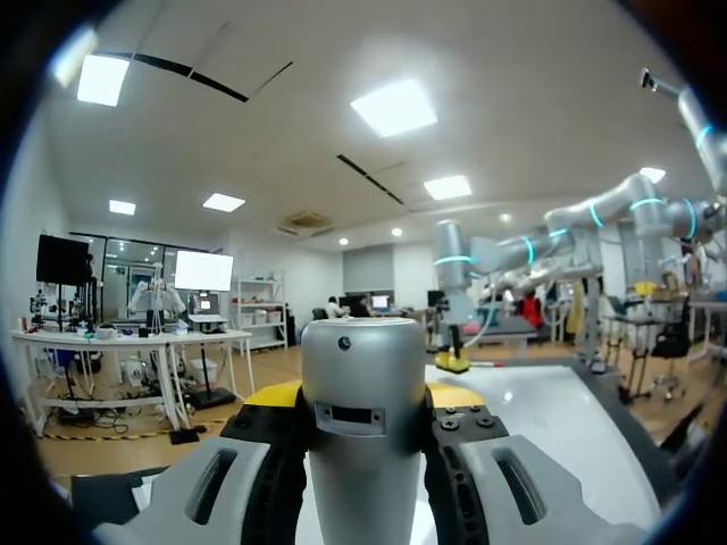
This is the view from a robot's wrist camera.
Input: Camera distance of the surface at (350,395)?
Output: Approximately 7.4 cm
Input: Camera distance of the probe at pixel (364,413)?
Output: Approximately 7.4 cm
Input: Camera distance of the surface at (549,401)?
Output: Approximately 37.5 cm
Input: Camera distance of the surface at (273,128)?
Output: Approximately 189.7 cm
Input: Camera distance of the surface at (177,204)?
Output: Approximately 298.0 cm
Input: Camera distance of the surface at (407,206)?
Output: Approximately 403.9 cm
